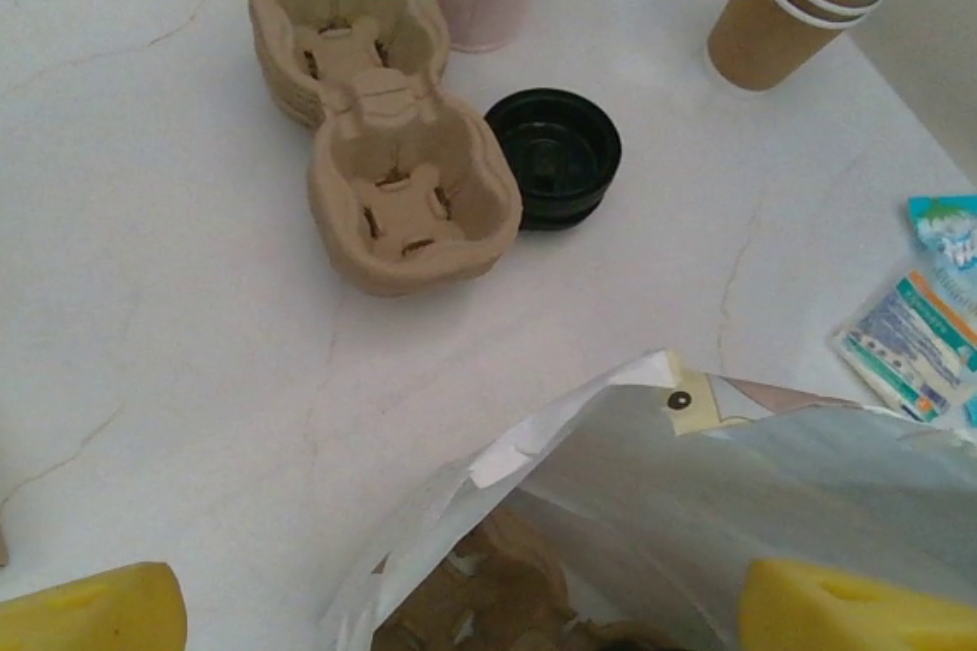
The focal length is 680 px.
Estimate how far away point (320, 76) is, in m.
0.41
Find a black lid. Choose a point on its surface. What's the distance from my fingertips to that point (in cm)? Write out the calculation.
Where the fingertips would meet: pixel (460, 595), depth ≈ 9.4 cm
Black lid: pixel (560, 143), depth ≈ 44.3 cm
Ahead = object depth - fingertip depth = 44.3 - 9.4 = 34.9 cm
Right of the fingertips ≈ 7.2 cm
Down from the fingertips ≈ -16.7 cm
Straight-line distance = √(ahead² + right² + down²) = √(34.9² + 7.2² + (-16.7)²) = 39.4 cm
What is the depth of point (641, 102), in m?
0.50
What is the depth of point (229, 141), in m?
0.43
